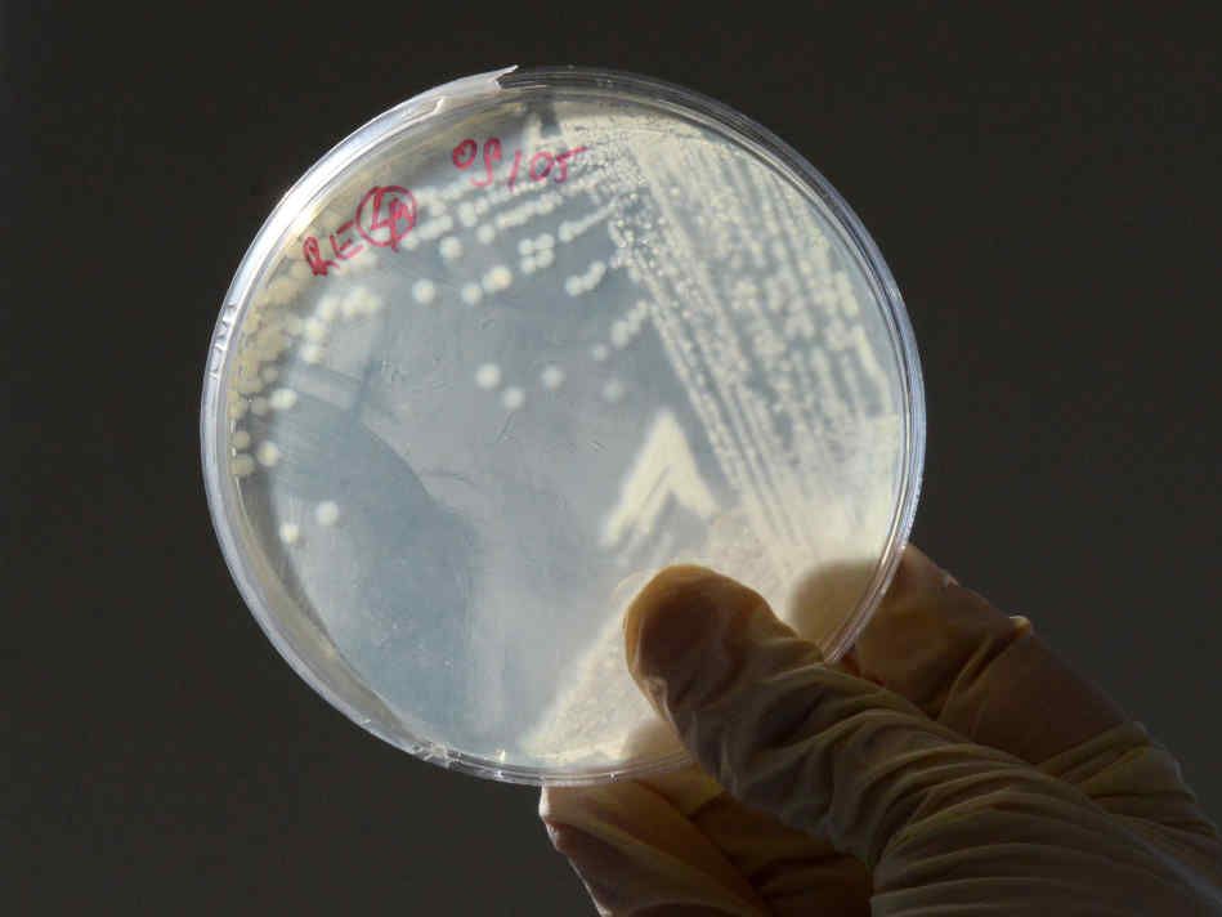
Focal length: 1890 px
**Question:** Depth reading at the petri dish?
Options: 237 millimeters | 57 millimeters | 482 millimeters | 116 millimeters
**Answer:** 237 millimeters

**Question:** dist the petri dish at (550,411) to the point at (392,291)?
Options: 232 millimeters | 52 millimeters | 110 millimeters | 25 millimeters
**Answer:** 25 millimeters

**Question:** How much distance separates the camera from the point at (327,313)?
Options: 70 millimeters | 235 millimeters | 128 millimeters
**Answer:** 235 millimeters

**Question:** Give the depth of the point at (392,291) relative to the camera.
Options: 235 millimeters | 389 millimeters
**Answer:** 235 millimeters

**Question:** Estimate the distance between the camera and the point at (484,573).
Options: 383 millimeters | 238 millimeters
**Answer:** 238 millimeters

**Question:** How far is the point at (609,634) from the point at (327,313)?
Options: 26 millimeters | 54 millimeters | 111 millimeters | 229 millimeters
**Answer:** 54 millimeters

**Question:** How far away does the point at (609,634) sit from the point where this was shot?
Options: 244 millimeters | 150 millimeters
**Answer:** 244 millimeters

